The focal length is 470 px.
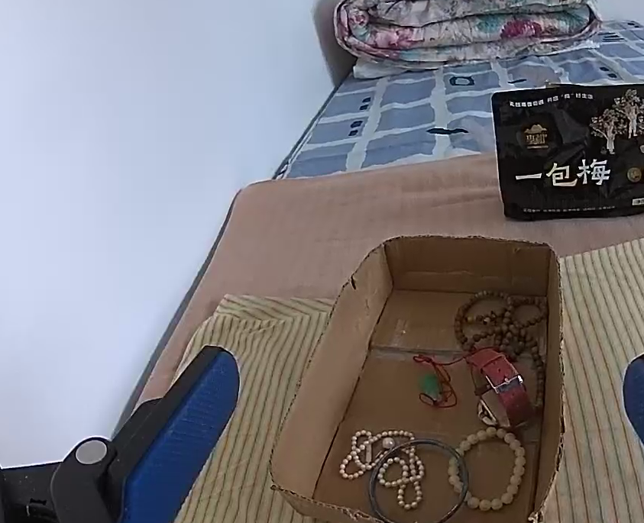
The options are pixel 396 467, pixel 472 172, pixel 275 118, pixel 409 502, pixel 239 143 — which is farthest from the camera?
pixel 275 118

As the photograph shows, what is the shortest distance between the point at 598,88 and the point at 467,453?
400mm

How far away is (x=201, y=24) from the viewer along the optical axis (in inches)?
25.22

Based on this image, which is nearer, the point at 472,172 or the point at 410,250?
the point at 410,250

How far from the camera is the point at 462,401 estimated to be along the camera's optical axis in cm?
34.7

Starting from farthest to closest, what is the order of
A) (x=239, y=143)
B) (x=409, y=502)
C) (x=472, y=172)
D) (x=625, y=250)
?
1. (x=239, y=143)
2. (x=472, y=172)
3. (x=625, y=250)
4. (x=409, y=502)

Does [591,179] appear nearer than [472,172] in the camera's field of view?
Yes

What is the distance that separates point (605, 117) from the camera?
0.434m

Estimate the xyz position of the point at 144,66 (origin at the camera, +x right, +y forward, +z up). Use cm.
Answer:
(-23.3, 52.5, 23.3)

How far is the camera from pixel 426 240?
16.85 inches

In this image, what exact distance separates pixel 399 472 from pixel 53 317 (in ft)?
1.086

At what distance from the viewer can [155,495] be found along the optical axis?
80 millimetres

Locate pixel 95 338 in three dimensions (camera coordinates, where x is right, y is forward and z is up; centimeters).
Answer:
(-23.7, 44.2, -8.1)

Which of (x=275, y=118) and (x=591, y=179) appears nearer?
(x=591, y=179)

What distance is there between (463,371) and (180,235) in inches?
15.64

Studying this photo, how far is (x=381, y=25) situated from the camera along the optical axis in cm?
113.2

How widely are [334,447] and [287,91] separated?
2.591ft

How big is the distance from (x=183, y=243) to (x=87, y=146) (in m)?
0.198

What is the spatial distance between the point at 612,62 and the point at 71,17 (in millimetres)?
1115

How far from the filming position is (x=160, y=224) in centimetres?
56.4

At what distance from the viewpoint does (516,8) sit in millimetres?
1029

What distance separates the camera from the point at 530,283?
1.326 ft

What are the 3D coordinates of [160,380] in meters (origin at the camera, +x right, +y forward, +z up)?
(-0.176, 0.472, -0.126)
